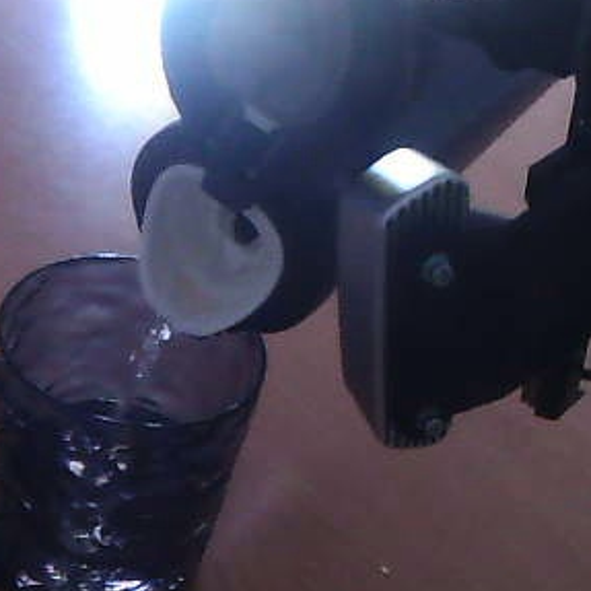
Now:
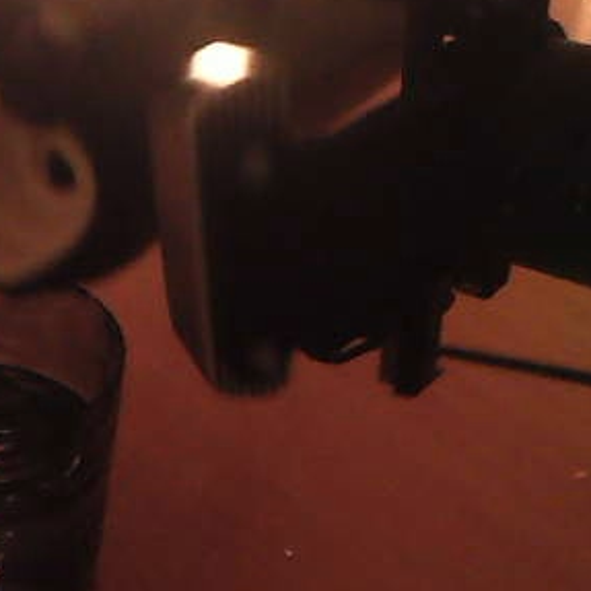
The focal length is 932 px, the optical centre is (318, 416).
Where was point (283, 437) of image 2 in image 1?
[381, 457]
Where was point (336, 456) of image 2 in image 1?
[432, 481]
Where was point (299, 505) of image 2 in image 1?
[394, 525]
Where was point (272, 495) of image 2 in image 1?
[369, 512]
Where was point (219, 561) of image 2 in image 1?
[315, 570]
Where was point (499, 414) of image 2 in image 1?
out of view
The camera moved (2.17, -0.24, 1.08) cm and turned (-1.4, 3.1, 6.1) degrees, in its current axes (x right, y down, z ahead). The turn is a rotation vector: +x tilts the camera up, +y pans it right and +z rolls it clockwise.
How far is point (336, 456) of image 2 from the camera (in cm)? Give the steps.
Same point in image 1: (432, 481)
Lens distortion: small
With the camera's turn undone = (432, 481) rotated by (1.4, -3.1, -6.1) degrees = (386, 448)
Shift in x = 386 − 336 = 50 px
Pixels from centre = 386 − 318 = 68 px
Depth = (focal length × move right − pixels from centre × move ahead) / shift = (932 × 2.17 − 68 × 1.08) / 50 = (2022.44 − 73.44) / 50 = 1949 / 50 = 39.0 cm
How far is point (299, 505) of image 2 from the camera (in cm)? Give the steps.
Same point in image 1: (394, 525)
Lens distortion: small
With the camera's turn undone = (394, 525) rotated by (1.4, -3.1, -6.1) degrees = (353, 496)
Shift in x = 353 − 299 = 54 px
Pixels from centre = 353 − 318 = 35 px
Depth = (focal length × move right − pixels from centre × move ahead) / shift = (932 × 2.17 − 35 × 1.08) / 54 = (2022.44 − 37.8) / 54 = 1984.64 / 54 = 36.8 cm
